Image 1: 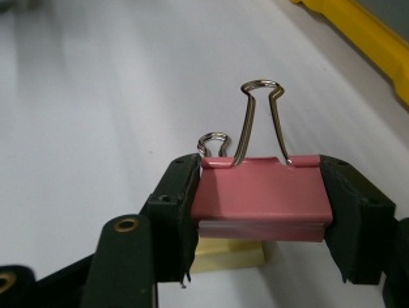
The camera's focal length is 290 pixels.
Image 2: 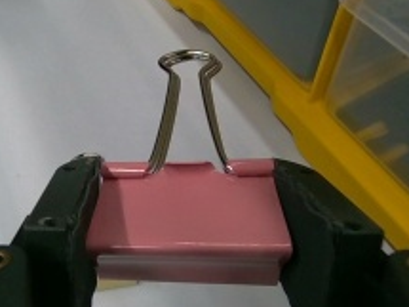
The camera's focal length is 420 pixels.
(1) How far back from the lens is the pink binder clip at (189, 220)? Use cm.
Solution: 7.8 cm
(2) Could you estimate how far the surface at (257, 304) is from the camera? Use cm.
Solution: 19.0 cm
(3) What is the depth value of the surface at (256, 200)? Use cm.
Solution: 8.4 cm
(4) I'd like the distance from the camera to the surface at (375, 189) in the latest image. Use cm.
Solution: 19.7 cm
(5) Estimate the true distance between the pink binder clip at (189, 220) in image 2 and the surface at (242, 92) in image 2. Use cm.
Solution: 18.9 cm
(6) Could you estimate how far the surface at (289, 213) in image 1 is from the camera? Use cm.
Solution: 6.9 cm
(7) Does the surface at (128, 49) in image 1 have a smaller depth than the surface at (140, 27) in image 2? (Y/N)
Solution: Y
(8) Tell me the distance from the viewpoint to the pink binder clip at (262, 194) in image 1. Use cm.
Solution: 7.4 cm
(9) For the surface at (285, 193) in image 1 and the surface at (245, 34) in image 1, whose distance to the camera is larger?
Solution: The surface at (245, 34) in image 1
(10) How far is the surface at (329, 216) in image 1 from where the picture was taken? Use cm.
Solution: 6.8 cm
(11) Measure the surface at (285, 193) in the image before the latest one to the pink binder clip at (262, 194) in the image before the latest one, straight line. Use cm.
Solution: 0.6 cm
